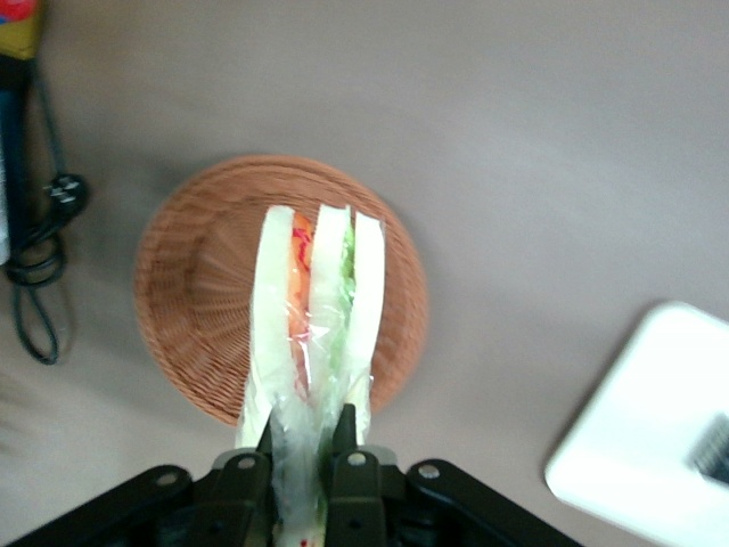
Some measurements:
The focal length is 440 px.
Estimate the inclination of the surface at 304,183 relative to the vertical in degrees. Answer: 31 degrees
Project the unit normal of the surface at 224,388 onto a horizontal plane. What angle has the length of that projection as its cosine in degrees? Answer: 42 degrees
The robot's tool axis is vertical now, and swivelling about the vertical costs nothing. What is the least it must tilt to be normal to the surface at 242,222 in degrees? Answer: 9 degrees
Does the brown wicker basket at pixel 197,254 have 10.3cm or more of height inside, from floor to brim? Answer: No
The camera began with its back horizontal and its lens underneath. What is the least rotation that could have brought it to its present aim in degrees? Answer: 14 degrees
